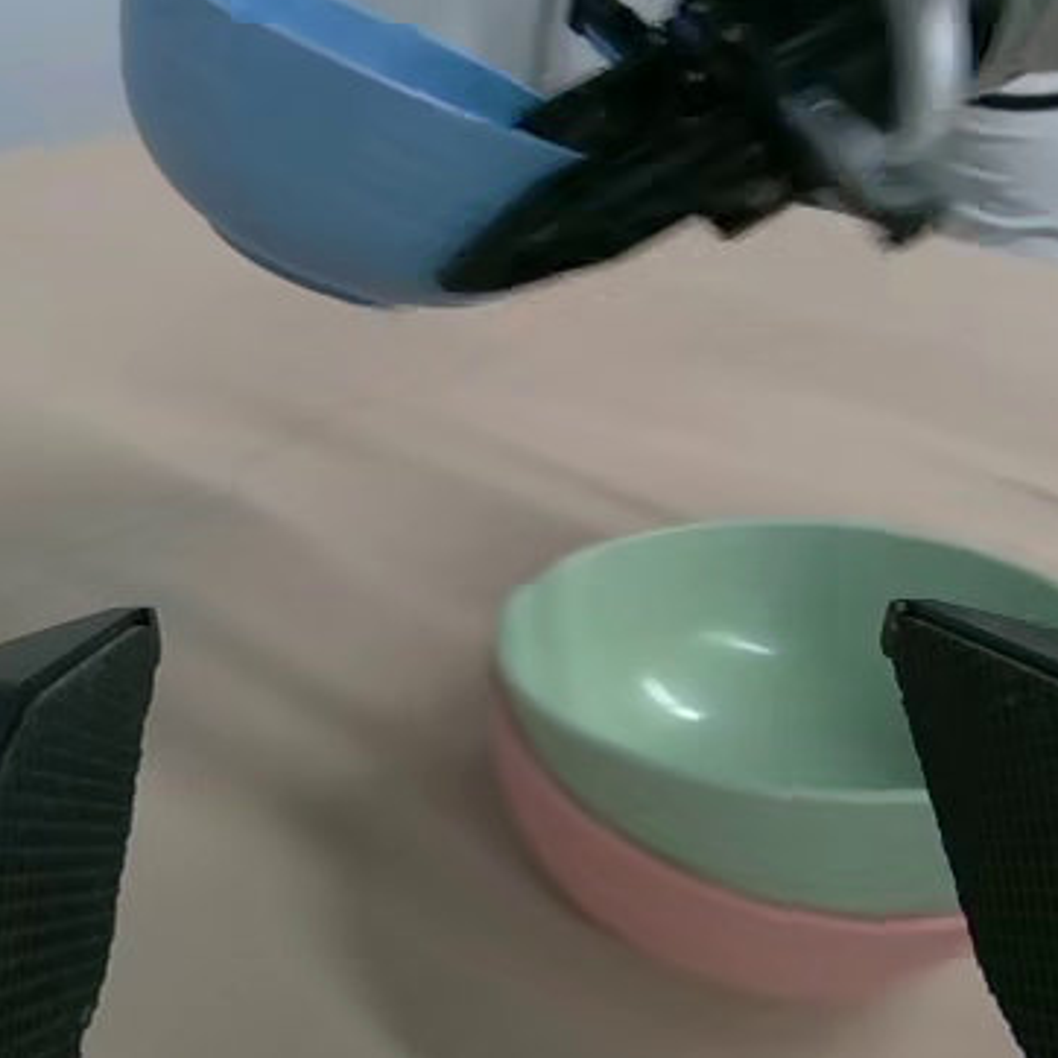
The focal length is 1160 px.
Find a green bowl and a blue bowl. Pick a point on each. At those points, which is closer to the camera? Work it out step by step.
Green bowl: pixel (699, 685), depth ≈ 31.0 cm
Blue bowl: pixel (343, 144), depth ≈ 23.3 cm
Compare the depths: 23.3 < 31.0
Closer to the camera: blue bowl
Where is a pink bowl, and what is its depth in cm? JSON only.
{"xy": [764, 948], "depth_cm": 22.2}
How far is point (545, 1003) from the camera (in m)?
0.234
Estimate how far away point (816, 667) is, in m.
0.301
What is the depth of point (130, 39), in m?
0.251
